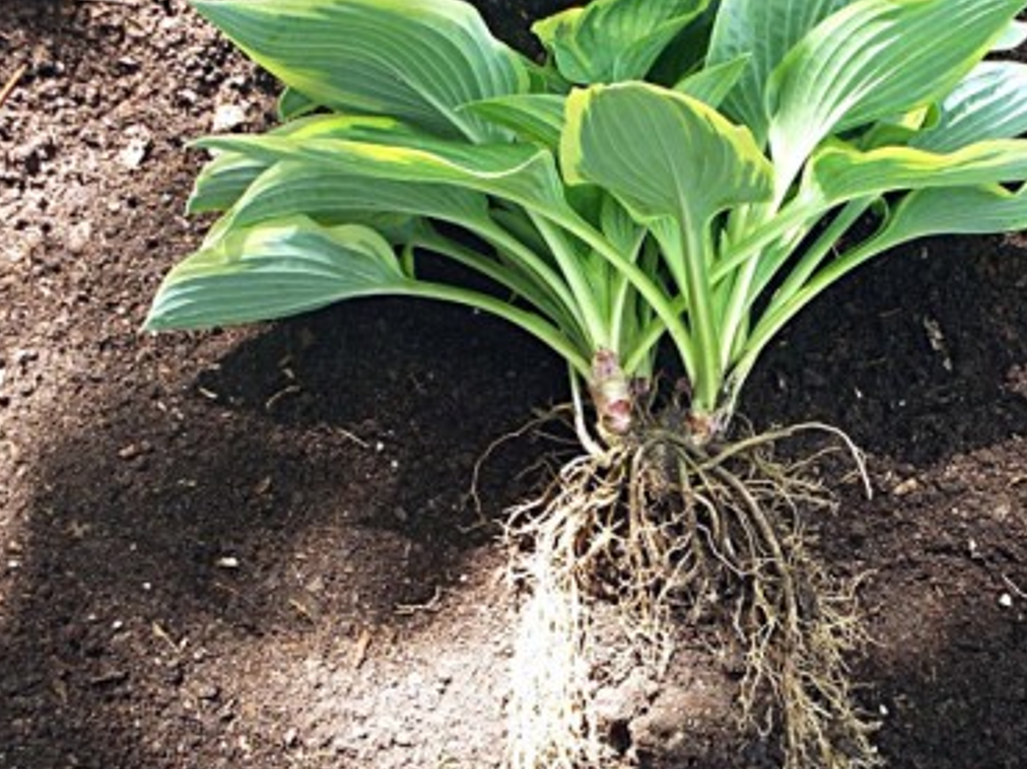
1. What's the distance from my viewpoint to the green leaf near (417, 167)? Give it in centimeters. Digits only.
95.1
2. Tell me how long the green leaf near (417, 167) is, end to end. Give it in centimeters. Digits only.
14.5
